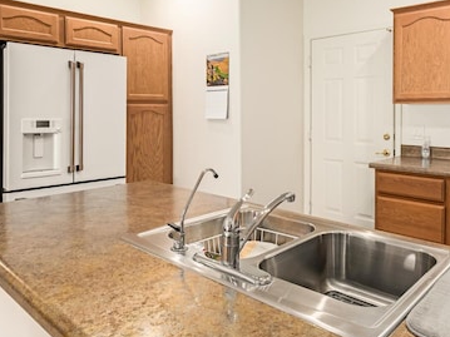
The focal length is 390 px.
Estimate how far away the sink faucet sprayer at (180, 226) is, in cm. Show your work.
Endpoints: (209, 167), (172, 250)
True size ~ 27.5 cm
Apparent size = sqrt((209 - 172)**2 + (250 - 167)**2) = 91 px
Depth = focal length * true size / apparent size = 390 * 27.5 / 91 = 117.9 cm
